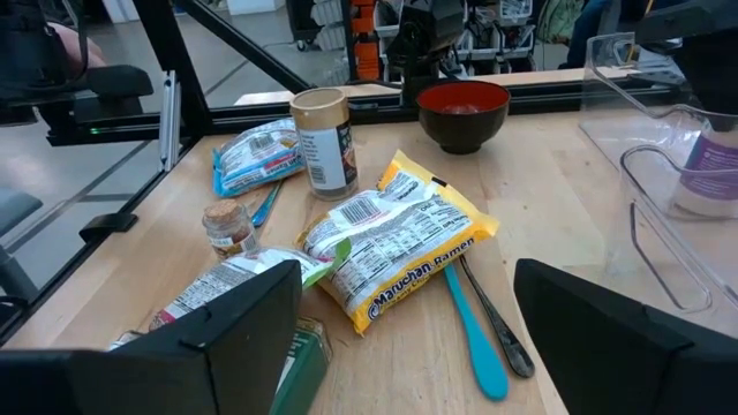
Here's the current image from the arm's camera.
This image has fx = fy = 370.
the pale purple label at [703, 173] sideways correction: right by 268 mm
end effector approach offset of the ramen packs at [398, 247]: 163 mm
